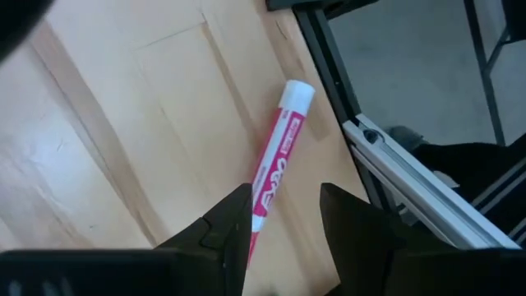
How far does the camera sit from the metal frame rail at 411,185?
That's 15.9cm.
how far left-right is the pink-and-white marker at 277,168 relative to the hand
Around 0.3cm to the left.
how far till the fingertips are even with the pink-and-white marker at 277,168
4.6cm along the approach axis.
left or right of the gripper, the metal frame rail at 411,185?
From what I can see, right.
